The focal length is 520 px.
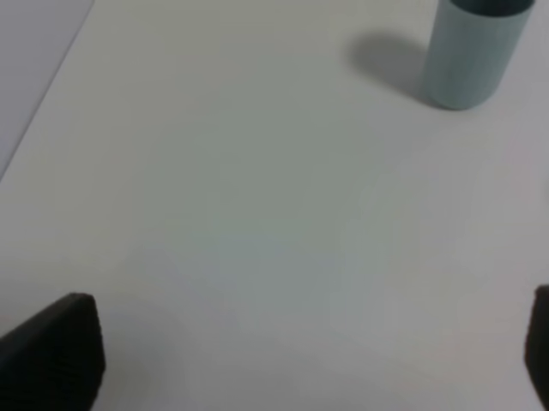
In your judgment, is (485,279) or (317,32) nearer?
(485,279)

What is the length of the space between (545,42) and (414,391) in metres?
0.34

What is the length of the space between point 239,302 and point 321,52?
25.9 centimetres

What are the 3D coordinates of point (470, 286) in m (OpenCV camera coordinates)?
(0.126, 0.054, 0.337)

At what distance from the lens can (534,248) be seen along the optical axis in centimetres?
35.1

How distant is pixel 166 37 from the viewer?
0.52 m

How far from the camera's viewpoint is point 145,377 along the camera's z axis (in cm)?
31.3

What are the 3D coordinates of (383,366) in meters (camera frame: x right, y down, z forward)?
(0.064, 0.097, 0.308)

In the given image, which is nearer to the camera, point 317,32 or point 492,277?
point 492,277

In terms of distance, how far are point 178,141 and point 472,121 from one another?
23.8cm

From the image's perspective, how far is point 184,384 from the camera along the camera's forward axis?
0.31m

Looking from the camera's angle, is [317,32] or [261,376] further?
[317,32]

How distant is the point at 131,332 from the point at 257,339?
80 mm

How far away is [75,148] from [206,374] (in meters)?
0.23

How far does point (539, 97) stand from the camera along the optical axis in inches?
17.03

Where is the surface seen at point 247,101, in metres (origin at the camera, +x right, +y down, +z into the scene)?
(-0.023, -0.088, 0.453)

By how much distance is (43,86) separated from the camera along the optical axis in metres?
0.48

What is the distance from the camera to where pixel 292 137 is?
42.5cm

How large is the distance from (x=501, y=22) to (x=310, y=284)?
21.4 cm

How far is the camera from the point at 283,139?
42.4 centimetres

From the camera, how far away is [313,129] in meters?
0.43
